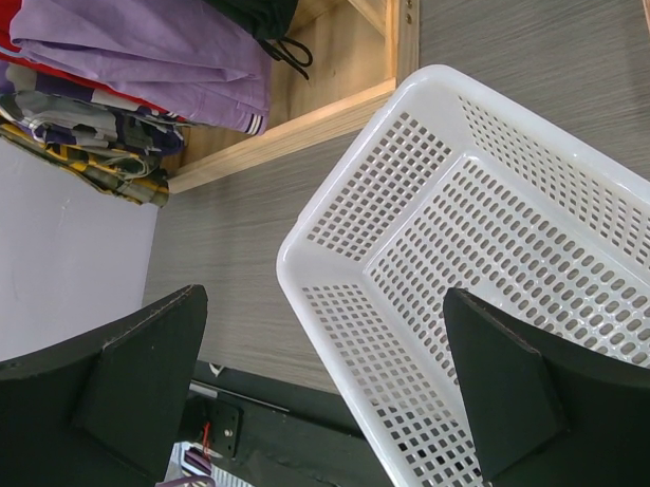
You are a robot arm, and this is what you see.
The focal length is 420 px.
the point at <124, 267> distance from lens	860 millimetres
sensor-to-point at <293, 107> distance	648 millimetres
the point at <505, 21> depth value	440 millimetres
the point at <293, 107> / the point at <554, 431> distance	632 millimetres
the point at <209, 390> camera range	662 millimetres
